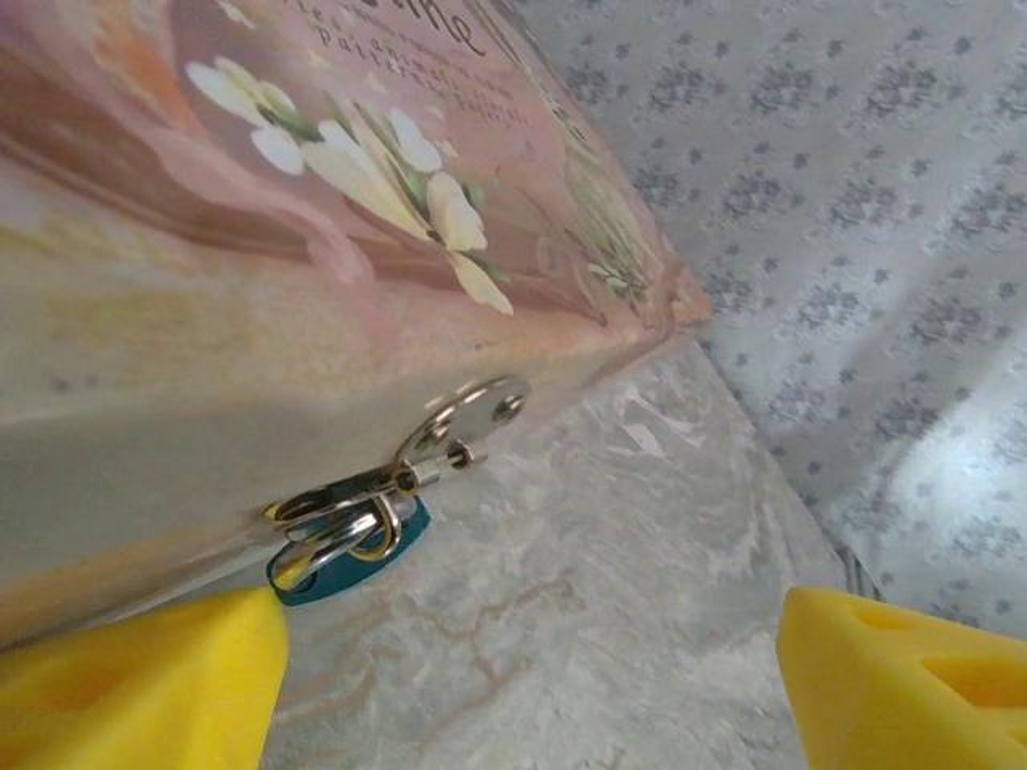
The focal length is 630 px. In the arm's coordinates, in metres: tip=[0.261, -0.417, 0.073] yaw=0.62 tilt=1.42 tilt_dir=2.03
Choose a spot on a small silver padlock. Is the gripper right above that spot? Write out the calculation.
Small silver padlock: at (467, 414)
Where the gripper would land: (308, 732)
Gap right in the image ≈ -0.031 m (as if seen from straight overhead; perspective puts the point's pixel right of the landing spot)
Gap up in the image ≈ 0.007 m
Image right, in the arm's axes = (cos(yaw), sin(yaw)) = (cos(0.62), sin(0.62)) = (0.814, 0.581)
Image up, in the arm's axes = (-sin(yaw), cos(yaw)) = (-0.581, 0.814)
Move = gap right × image right + gap up × image up = -0.031 × (0.814, 0.581) + 0.007 × (-0.581, 0.814) = (-0.029, -0.012) m
New position = tip + move = (0.261, -0.417) + (-0.029, -0.012) = (0.232, -0.429) m
Distance to move = √((-0.029)² + (-0.012)²) = 0.031 m
Lined up (within 0.02 m)? 0.031 ≥ 0.02, so no
